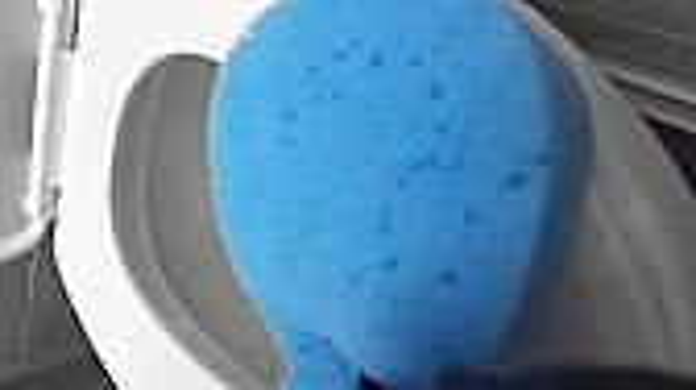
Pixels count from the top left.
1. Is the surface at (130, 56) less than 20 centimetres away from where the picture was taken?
no
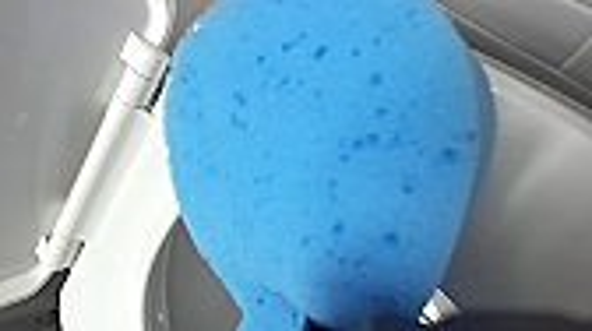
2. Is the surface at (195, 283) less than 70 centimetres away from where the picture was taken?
yes
